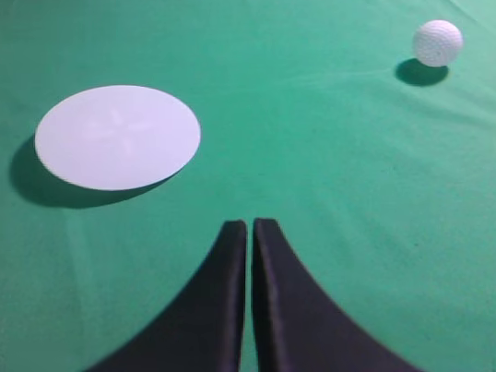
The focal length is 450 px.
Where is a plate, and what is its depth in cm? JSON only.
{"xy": [119, 137], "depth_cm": 33.8}
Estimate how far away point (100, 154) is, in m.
0.324
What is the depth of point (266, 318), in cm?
7.5
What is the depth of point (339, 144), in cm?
33.3
